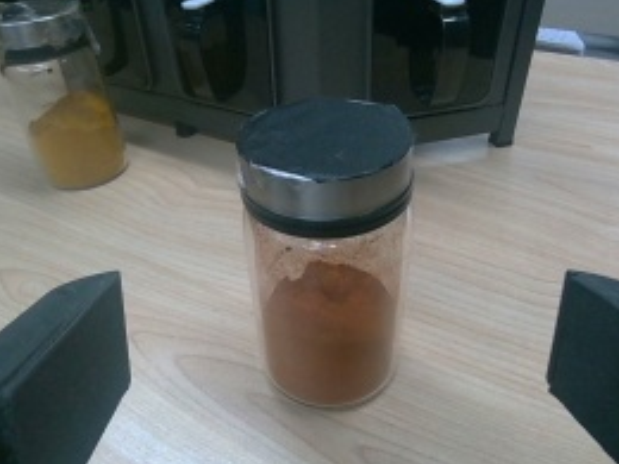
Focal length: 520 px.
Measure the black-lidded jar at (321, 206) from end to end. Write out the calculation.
Physical span ≈ 12.3 cm
Edges: (313, 403), (326, 98)
Apparent span = √((326 - 313)² + (403 - 98)²) = 305 px
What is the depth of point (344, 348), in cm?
19.8
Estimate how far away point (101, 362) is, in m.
0.089
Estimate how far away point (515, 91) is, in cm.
35.6
